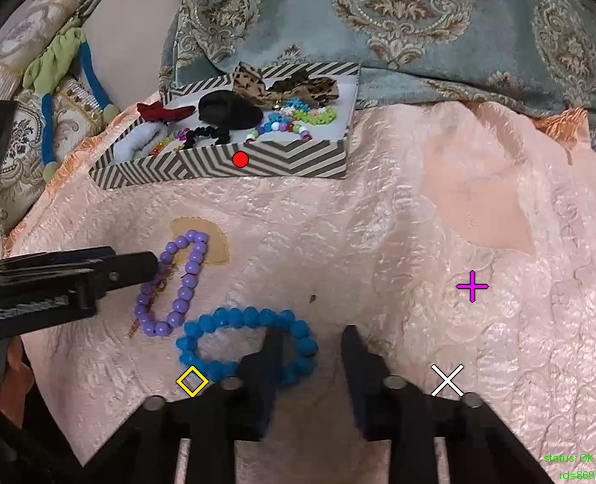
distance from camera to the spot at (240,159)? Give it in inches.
8.1 in.
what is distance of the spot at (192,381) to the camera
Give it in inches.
4.5 in.
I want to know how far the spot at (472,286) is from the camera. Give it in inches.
4.8 in.
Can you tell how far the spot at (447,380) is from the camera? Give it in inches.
3.8 in.
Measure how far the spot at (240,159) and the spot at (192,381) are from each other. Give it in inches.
6.6 in.
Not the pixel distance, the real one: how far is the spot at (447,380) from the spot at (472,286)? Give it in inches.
2.2 in.
